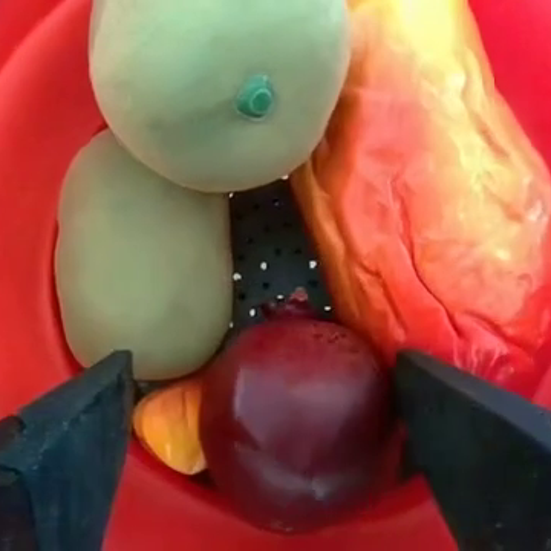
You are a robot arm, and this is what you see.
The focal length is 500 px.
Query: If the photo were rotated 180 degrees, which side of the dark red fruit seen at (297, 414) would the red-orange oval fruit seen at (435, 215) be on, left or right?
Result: left
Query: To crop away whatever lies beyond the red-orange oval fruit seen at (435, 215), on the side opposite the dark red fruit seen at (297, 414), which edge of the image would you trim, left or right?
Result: right
